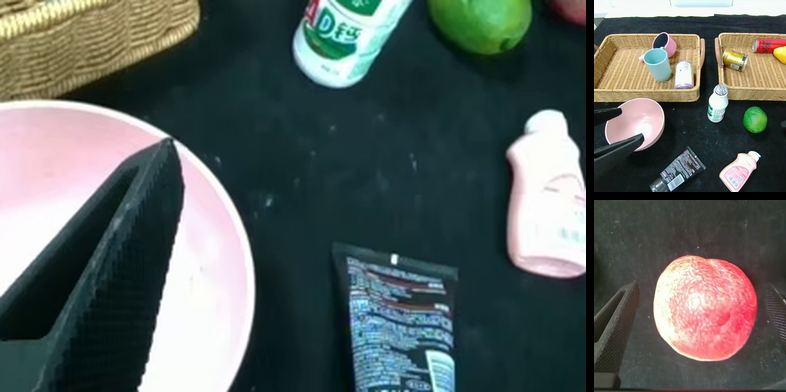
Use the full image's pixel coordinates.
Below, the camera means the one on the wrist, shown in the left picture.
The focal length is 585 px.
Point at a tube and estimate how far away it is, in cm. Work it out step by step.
Pixel: (395, 362)
Opposite edges: (352, 366), (455, 366)
Size in the image = 455 - 352 = 103 px
Real size ~ 5.1 cm
Distance = focal length * real size / size in the image = 585 * 5.1 / 103 = 29.0 cm
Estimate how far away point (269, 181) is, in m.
0.323
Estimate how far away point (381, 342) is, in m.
0.279
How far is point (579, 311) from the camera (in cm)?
35.7
